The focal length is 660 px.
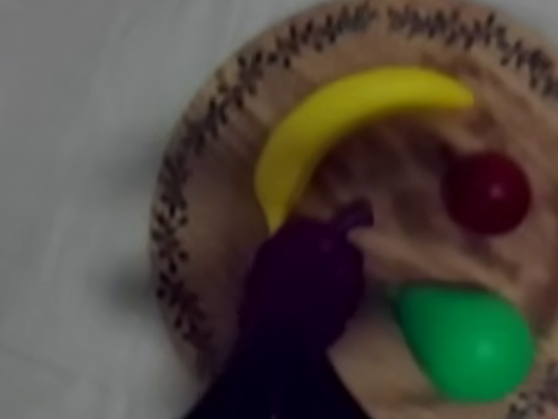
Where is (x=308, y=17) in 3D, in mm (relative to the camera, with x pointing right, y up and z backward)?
(18, 123, -407)

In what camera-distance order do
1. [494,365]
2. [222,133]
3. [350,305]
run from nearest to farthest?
[494,365] → [350,305] → [222,133]

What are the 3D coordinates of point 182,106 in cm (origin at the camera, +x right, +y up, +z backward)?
(-6.3, 6.6, -41.9)

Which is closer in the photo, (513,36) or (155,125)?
(513,36)

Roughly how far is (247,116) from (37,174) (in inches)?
6.11

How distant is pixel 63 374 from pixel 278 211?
0.185m

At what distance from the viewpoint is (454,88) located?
37.3 cm

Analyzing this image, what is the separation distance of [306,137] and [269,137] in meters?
0.039

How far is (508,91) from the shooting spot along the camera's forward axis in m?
0.377

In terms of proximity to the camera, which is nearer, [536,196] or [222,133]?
[536,196]

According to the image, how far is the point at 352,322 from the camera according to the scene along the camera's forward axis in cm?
38.1

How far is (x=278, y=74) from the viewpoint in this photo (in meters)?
0.406

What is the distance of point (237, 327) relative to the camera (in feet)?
1.279

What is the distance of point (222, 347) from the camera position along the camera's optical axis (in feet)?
1.275

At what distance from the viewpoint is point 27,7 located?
0.452m

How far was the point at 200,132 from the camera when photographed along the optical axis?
1.346 ft

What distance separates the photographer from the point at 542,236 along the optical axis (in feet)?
1.202

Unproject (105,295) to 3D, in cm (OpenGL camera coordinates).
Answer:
(-11.4, -5.6, -41.5)

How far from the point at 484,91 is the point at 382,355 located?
171 mm

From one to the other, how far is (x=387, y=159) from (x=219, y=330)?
145mm

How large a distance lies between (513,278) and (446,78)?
12.5 centimetres

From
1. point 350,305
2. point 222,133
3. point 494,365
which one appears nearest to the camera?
point 494,365

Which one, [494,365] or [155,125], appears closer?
[494,365]
